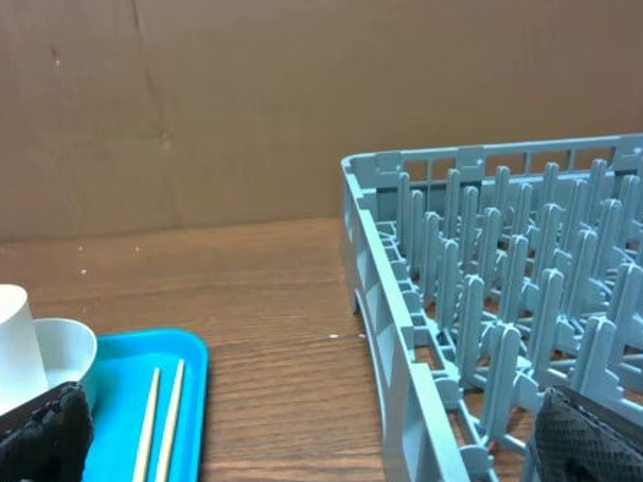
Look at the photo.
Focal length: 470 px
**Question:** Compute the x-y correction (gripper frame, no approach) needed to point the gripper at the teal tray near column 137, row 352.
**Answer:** 14.9 cm to the left and 18.1 cm down.

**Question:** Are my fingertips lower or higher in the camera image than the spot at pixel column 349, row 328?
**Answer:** Lower.

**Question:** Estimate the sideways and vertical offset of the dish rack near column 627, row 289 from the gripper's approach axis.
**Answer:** 19.1 cm to the right and 7.4 cm down.

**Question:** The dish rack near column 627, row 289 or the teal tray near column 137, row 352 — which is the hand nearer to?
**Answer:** The dish rack.

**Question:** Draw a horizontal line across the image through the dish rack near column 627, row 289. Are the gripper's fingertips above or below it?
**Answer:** Below.

